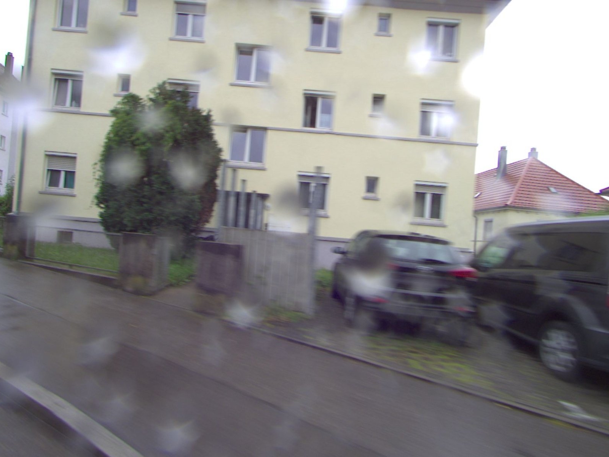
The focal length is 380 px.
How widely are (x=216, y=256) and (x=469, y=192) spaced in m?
10.6

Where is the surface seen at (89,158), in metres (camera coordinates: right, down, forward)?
(-7.56, -2.35, 13.06)

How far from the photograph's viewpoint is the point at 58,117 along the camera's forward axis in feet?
42.9

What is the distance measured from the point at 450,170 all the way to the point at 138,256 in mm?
10839

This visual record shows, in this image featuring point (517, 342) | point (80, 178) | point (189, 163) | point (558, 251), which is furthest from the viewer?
point (80, 178)

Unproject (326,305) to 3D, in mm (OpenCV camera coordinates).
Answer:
(399, 1372, 6938)

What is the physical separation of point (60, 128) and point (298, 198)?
341 inches

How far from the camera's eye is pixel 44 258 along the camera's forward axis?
26.2ft

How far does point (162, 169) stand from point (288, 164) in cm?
506

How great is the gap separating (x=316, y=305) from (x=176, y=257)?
4547mm

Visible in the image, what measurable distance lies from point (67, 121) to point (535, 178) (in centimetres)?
3062

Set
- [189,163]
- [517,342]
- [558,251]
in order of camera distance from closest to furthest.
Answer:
[558,251], [517,342], [189,163]

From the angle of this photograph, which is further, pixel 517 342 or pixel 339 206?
pixel 339 206

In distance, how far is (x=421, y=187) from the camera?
13.4 m

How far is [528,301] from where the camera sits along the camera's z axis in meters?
4.95

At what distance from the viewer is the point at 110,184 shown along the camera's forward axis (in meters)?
9.19

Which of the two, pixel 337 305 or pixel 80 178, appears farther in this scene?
pixel 80 178

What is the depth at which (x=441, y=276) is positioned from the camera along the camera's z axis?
5.04 metres

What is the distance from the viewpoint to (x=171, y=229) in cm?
891

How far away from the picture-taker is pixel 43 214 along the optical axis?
13.0m

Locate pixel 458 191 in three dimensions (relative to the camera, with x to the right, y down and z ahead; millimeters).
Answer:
(5345, -1222, 13240)

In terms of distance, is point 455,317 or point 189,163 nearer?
point 455,317

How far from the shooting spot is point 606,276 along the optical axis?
12.5 feet
